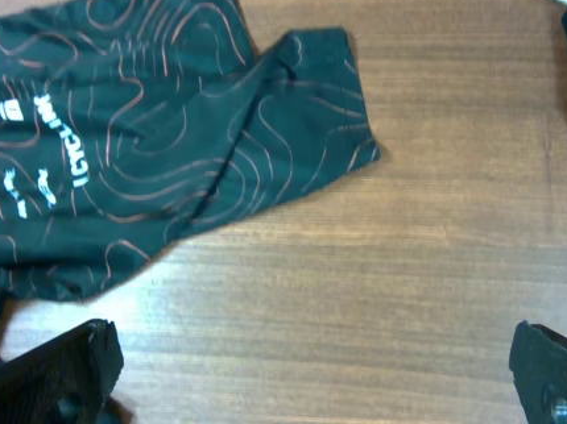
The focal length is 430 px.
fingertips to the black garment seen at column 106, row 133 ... 31.7cm
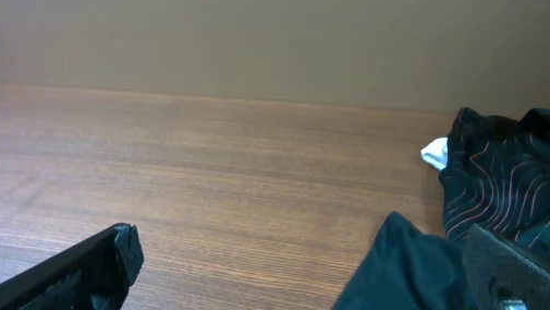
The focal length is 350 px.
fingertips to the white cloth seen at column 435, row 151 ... 40.6cm
